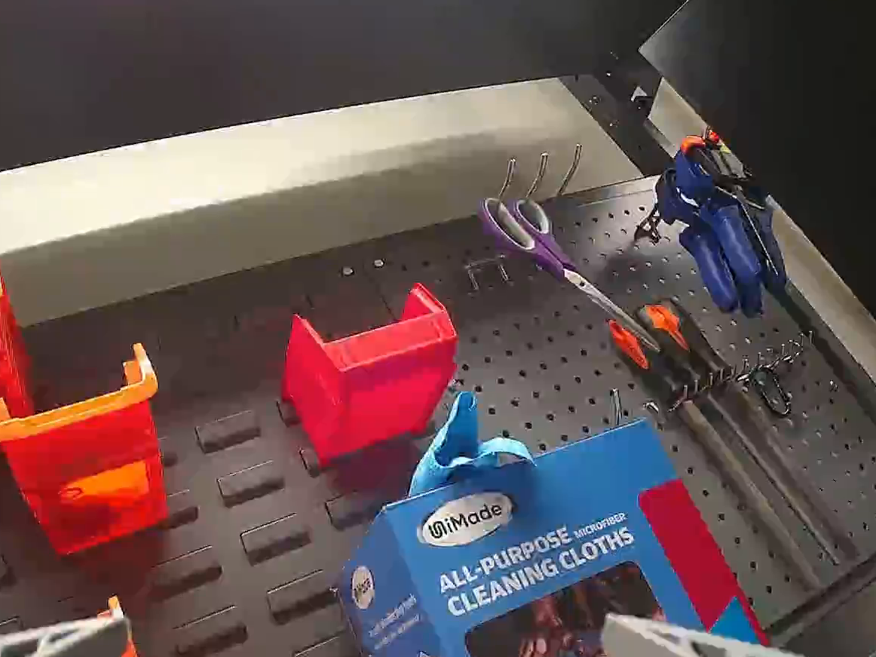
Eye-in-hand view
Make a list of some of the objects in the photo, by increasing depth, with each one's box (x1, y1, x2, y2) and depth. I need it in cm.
- blue clamp: [409, 391, 533, 496]; 45.2 cm
- red plastic bin: [283, 285, 457, 461]; 52.0 cm
- purple scissors: [481, 198, 663, 359]; 66.0 cm

